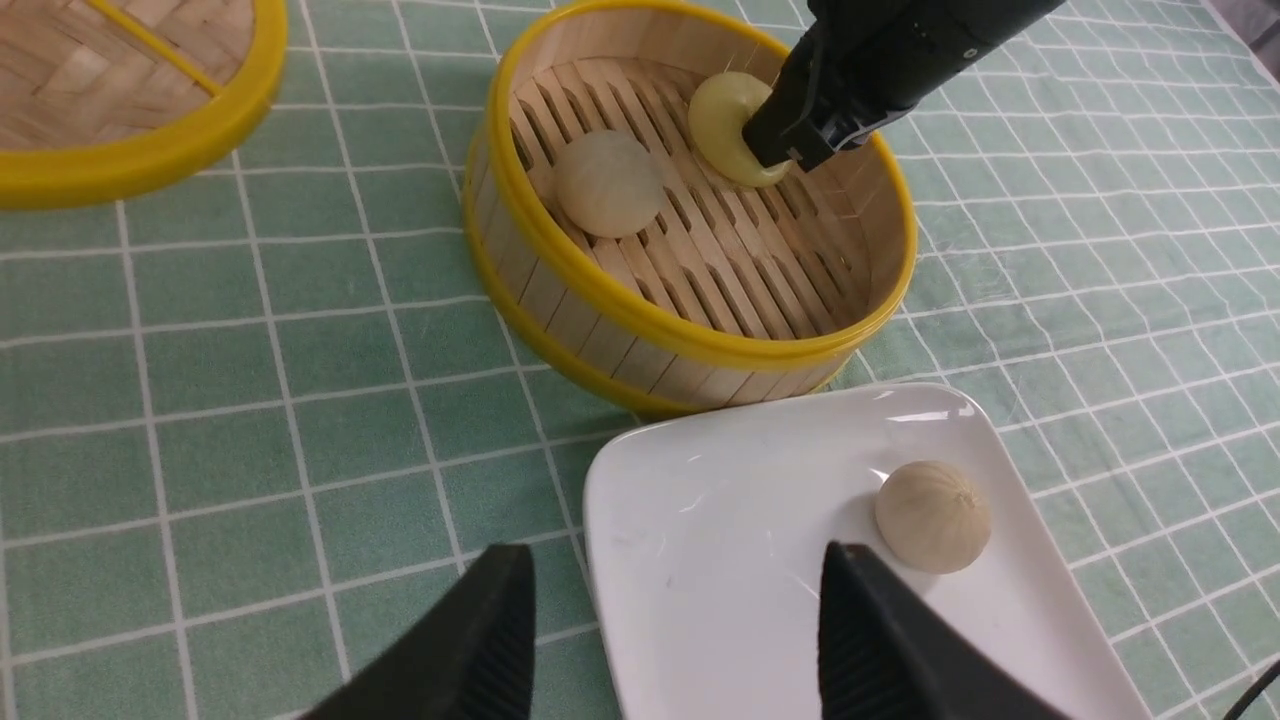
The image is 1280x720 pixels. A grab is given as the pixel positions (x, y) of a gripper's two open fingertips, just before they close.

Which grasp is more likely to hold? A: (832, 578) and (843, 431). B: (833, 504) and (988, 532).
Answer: B

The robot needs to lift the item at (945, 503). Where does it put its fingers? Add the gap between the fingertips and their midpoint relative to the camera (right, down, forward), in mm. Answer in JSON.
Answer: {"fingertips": [[869, 463], [963, 596]], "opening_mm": 72, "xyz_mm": [126, 74, 424]}

